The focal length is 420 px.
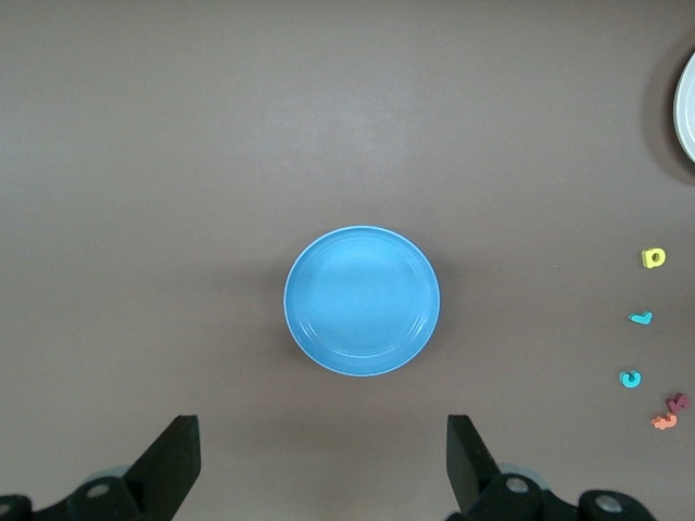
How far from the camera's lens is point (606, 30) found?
0.502 m

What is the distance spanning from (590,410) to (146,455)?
0.627m

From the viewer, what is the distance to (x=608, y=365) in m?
0.573

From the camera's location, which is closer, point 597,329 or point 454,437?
point 454,437

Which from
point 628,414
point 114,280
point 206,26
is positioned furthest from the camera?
point 628,414

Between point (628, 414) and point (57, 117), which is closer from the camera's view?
point (57, 117)

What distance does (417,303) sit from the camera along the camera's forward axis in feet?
1.794

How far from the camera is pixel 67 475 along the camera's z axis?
0.596m

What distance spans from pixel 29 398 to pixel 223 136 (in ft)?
1.480

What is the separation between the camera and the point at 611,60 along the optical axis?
508mm

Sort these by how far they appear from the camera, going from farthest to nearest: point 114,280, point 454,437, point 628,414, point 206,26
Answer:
point 628,414 → point 114,280 → point 206,26 → point 454,437

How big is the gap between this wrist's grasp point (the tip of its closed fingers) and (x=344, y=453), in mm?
475

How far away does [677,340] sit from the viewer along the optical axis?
0.569m

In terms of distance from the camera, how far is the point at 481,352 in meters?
0.569

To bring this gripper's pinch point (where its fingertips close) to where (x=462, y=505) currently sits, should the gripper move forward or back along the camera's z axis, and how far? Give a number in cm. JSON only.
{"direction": "back", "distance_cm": 3.9}

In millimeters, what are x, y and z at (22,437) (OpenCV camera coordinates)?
(-461, 242, 586)

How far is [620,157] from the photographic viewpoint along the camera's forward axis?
0.527m

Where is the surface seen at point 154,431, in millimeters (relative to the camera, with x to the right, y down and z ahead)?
(-275, 233, 585)

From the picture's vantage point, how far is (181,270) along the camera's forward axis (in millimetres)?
548

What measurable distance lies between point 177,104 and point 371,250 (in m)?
0.300

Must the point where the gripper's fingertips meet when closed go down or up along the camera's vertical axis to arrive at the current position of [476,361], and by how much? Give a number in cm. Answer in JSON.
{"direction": "down", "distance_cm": 6.9}

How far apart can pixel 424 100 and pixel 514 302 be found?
285mm

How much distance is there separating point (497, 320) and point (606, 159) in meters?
0.246

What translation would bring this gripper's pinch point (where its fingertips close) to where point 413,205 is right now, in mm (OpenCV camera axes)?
(90, -138, 372)

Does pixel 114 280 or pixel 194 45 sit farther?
pixel 114 280

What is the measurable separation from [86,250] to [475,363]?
53.6 centimetres

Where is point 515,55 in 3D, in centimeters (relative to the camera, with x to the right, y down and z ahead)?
(19.9, -25.4, 50.7)
